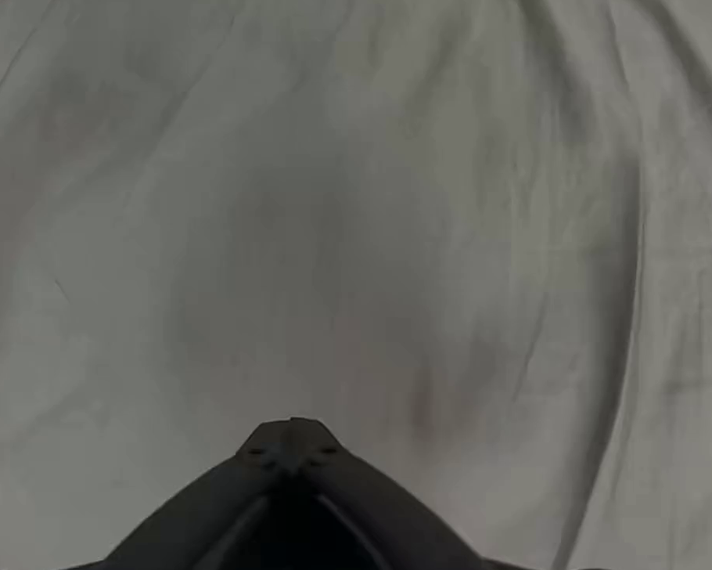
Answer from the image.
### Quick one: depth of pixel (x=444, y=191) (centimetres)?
It's roughly 16.8 centimetres from the lens.

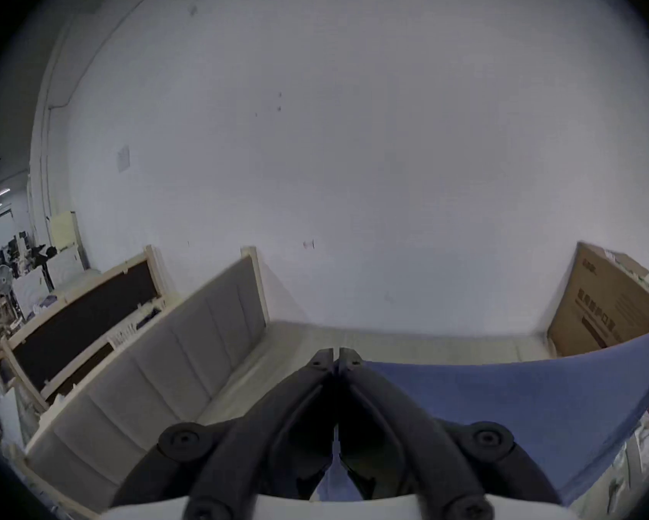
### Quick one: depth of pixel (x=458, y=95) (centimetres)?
It's roughly 50.2 centimetres from the lens.

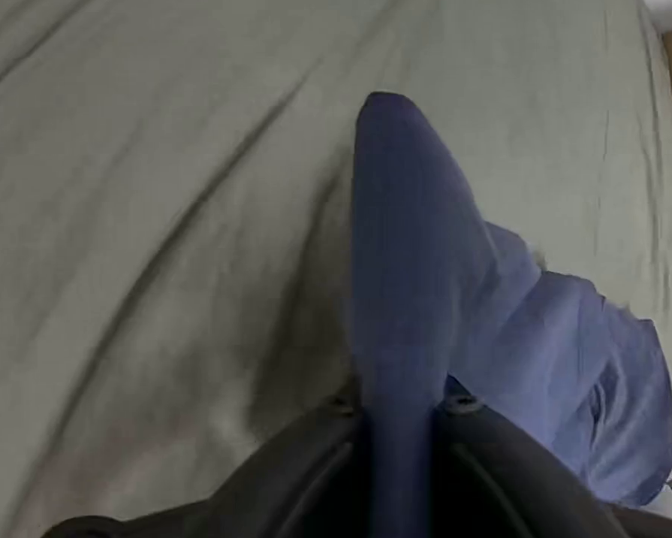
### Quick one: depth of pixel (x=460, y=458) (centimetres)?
It's roughly 7.7 centimetres from the lens.

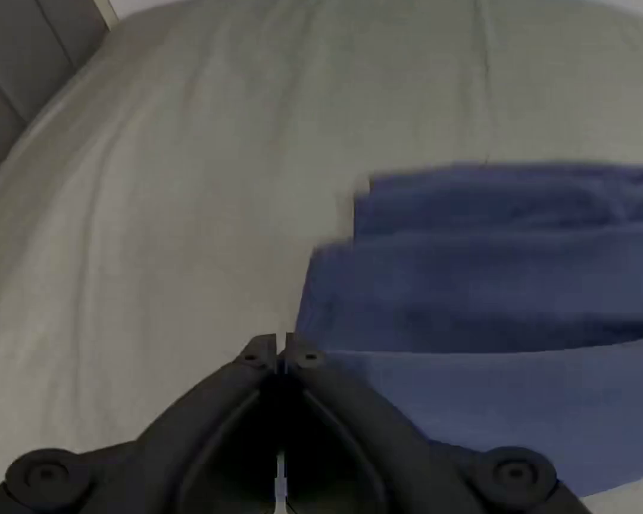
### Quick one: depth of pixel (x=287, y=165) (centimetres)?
It's roughly 24.9 centimetres from the lens.

